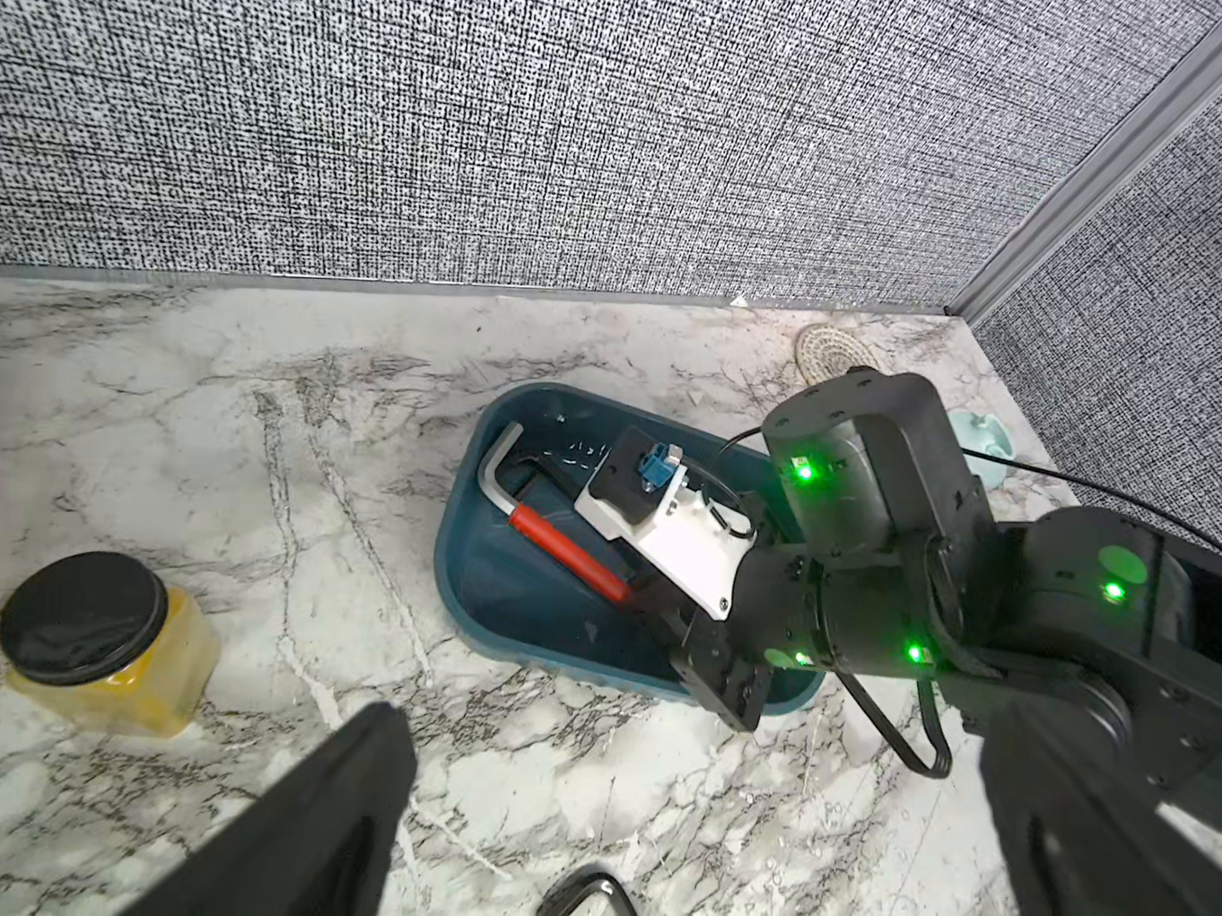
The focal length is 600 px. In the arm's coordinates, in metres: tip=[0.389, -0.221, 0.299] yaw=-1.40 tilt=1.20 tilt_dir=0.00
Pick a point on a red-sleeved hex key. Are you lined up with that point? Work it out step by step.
Red-sleeved hex key: pixel (565, 553)
Spot straight below the gripper: (452, 858)
Offset right in the picture ≈ 0.032 m
Offset up in the picture ≈ 0.146 m
Picture right, in the arm's axes = (cos(yaw), sin(yaw)) = (cos(-1.40), sin(-1.40)) = (0.170, -0.985)
Picture up, in the arm's axes = (-sin(yaw), cos(yaw)) = (0.985, 0.170)
Move = offset right * picture right + offset up * picture up = 0.032 * (0.170, -0.985) + 0.146 * (0.985, 0.170) = (0.149, -0.007) m
Goal = tip + move = (0.389, -0.221) + (0.149, -0.007) = (0.538, -0.228) m
Distance to move = sqrt(0.149^2 + (-0.007)^2) = 0.149 m
Lined up (within 0.02 m)? 0.149 >= 0.02, so no
